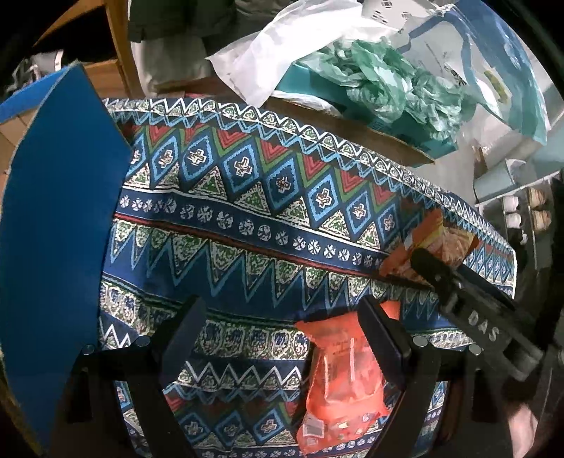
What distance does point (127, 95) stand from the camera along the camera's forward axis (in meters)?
0.434

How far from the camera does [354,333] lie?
0.442 ft

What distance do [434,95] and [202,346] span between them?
386 millimetres

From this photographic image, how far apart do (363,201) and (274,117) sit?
0.107 metres

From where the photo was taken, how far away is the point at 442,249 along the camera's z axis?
0.141m

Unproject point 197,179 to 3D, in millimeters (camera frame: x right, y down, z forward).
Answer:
(-59, -41, 142)

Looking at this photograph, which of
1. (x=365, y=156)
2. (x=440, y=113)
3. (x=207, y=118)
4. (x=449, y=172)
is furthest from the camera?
(x=449, y=172)

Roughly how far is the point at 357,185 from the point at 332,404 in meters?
0.183

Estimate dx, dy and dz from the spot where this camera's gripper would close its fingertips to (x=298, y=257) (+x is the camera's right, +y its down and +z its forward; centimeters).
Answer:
(1.3, -1.9, 3.3)

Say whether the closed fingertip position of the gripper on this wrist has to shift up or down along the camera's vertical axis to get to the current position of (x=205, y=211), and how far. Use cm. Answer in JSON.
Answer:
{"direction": "up", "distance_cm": 5.2}

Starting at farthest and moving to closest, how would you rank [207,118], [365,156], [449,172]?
[449,172], [365,156], [207,118]

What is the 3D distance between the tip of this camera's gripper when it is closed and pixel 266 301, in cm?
2.6

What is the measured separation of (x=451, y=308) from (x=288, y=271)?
11.6 cm

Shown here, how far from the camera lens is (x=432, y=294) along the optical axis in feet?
0.669

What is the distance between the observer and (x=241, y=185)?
15.1 cm

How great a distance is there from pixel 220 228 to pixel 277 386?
0.435 feet

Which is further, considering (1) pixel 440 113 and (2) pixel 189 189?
(1) pixel 440 113

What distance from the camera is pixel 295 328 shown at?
0.518 feet

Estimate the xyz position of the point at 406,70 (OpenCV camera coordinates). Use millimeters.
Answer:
(176, -233, 196)

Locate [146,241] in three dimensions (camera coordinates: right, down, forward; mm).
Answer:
(-96, 3, 133)

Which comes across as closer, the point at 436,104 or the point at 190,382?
the point at 190,382

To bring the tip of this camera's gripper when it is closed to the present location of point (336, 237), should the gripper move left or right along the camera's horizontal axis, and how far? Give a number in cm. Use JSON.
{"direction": "right", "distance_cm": 4.7}

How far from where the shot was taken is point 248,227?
15.1 cm

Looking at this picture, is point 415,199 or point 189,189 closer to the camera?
point 189,189

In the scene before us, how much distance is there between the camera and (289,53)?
200 mm

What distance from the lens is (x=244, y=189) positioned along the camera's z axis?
15.2 centimetres

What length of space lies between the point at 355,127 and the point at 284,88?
4.92 inches
